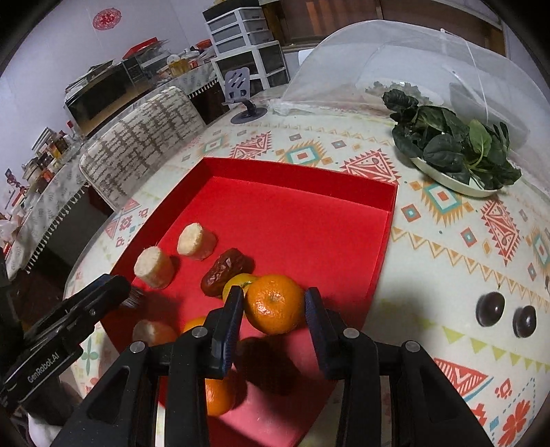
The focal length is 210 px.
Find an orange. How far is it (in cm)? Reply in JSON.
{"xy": [274, 300], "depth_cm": 11.3}
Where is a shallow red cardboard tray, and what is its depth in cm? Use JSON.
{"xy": [318, 227], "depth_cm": 18.8}
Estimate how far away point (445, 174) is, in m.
0.165
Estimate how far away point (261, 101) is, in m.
0.443
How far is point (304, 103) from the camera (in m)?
0.343
